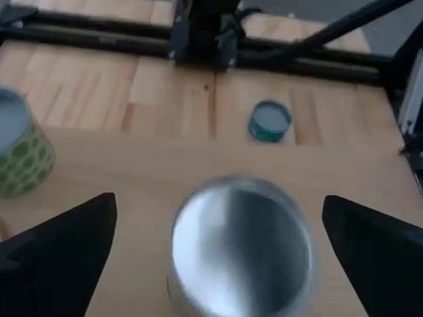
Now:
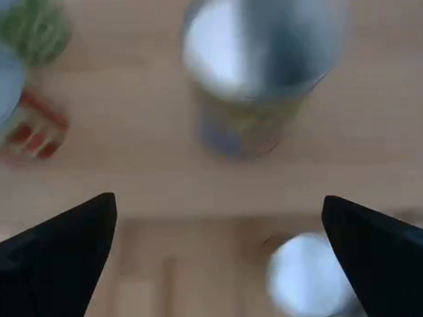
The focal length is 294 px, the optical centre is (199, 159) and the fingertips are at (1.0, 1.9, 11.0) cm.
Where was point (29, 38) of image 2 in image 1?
[10, 172]
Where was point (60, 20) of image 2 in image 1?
[46, 154]
